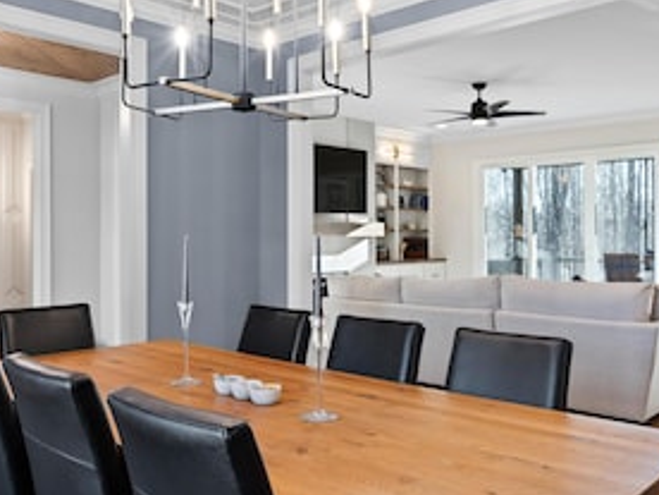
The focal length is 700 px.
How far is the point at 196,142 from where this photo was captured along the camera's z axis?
14.0 feet

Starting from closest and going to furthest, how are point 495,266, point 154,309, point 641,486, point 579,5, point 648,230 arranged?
point 641,486
point 579,5
point 154,309
point 648,230
point 495,266

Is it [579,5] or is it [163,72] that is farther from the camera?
[163,72]

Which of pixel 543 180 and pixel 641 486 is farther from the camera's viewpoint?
pixel 543 180

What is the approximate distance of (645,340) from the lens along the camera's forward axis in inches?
163

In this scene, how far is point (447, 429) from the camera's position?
179 cm

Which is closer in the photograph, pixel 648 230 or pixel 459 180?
pixel 648 230

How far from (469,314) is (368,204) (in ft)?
13.8

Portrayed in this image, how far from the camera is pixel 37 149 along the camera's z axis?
5.67 meters

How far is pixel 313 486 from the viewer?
141cm

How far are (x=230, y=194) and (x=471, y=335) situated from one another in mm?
2418

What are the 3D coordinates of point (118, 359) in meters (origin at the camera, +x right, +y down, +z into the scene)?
(-0.81, 0.43, 2.75)

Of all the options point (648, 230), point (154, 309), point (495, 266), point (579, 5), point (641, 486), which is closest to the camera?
point (641, 486)

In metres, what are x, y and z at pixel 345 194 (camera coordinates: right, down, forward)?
(0.20, -0.64, 8.47)

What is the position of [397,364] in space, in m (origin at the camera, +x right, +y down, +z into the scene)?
(0.25, 0.42, 2.55)

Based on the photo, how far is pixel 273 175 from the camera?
4.57m

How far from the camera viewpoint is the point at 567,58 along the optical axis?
18.0 ft

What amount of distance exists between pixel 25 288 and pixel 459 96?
463cm

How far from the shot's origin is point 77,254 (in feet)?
19.6

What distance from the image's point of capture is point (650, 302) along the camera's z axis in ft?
13.9

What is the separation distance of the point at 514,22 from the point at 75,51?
3.07 m

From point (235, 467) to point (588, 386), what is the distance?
12.3 feet

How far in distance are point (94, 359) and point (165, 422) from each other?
5.35 ft
